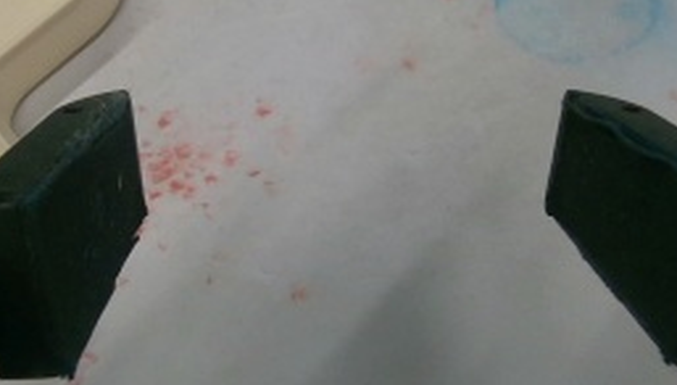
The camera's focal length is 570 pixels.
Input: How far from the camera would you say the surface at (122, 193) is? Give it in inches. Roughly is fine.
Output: Maybe 4in.
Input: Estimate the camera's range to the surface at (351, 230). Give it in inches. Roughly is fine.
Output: I'd estimate 6in.
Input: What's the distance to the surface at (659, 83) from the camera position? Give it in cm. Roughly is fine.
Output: Its depth is about 15cm.
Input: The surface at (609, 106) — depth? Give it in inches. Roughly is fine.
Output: Approximately 4in.
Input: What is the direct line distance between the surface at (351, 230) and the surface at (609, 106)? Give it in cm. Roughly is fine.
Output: Best guess: 7cm.
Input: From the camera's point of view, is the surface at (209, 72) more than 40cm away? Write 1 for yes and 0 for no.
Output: 0
